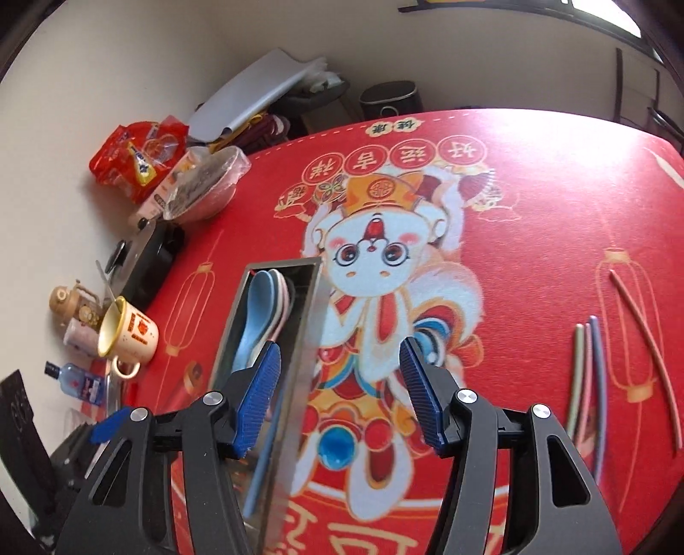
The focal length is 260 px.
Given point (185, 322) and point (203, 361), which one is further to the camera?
point (185, 322)

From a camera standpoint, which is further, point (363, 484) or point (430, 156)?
point (430, 156)

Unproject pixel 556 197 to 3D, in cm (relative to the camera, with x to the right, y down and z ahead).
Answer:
(25.2, -10.0, 21.3)

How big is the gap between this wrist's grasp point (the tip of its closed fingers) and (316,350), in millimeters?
109

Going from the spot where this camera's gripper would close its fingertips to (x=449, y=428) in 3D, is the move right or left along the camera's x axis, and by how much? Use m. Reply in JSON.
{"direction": "right", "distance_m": 0.033}

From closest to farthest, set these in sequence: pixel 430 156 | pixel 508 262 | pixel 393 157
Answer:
1. pixel 508 262
2. pixel 430 156
3. pixel 393 157

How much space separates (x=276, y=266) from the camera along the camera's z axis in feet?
0.85

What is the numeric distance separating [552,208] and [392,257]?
19.6 cm

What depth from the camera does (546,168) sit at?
0.771 ft

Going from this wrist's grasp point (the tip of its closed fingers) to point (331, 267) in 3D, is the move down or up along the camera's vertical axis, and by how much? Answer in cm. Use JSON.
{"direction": "up", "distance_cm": 5.5}

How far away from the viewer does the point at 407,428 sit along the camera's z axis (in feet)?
0.58

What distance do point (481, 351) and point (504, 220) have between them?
14.1 cm

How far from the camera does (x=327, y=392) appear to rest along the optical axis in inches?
8.54

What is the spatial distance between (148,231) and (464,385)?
1.948ft

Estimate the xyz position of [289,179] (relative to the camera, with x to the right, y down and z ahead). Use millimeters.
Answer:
(-81, -175, 417)

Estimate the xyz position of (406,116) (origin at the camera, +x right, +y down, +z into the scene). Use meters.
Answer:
(0.125, -0.303, 0.398)

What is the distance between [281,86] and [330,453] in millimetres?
973

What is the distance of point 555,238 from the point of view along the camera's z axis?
19.6 centimetres

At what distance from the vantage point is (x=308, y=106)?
772mm

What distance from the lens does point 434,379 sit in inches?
3.40

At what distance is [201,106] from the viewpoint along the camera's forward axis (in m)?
0.69

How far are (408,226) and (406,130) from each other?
0.22 meters

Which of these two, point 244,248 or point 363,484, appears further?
point 244,248

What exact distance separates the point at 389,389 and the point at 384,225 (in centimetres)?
17.5

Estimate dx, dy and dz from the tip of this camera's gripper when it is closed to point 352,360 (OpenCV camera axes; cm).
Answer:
(1.2, 3.0, 9.5)

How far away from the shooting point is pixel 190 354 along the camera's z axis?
1.004 ft

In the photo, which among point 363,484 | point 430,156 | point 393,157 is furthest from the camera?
point 393,157
